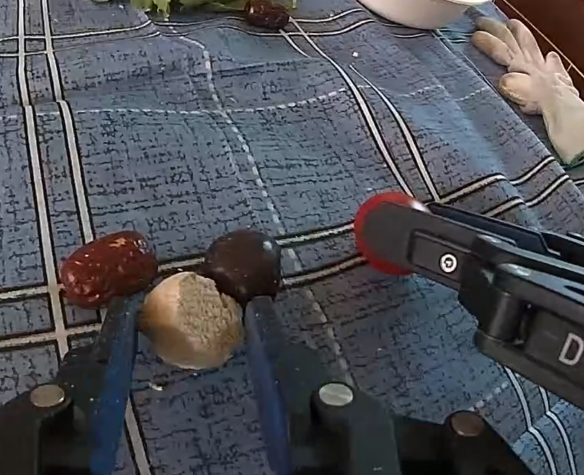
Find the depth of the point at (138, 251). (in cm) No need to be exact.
13 cm

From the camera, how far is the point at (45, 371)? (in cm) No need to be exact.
11 cm

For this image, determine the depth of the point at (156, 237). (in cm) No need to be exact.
15 cm

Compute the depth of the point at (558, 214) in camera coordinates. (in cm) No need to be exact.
23 cm

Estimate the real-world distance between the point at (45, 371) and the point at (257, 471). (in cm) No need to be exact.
7 cm

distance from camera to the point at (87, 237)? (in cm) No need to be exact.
14 cm

